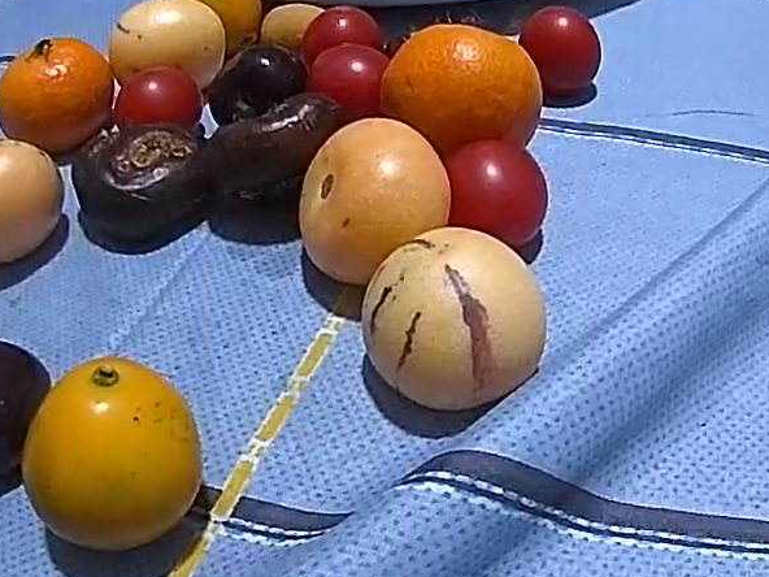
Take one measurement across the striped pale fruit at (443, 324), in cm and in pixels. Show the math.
Physical size ≈ 3.9 cm
Opposite edges: (370, 361), (534, 279)
Size in pixels = √((534 − 370)² + (361 − 279)²) = 183 px
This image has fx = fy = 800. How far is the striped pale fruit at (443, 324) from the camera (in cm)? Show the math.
Distance from the camera = focal length × physical size ÷ size in pixels = 800 × 3.9 ÷ 183 = 17.0 cm
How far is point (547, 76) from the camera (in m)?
0.251
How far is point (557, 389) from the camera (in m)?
0.154
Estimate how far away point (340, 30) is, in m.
0.252
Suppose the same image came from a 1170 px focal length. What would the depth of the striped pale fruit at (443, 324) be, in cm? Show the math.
Distance from the camera = focal length × physical size ÷ size in pixels = 1170 × 3.9 ÷ 183 = 24.9 cm
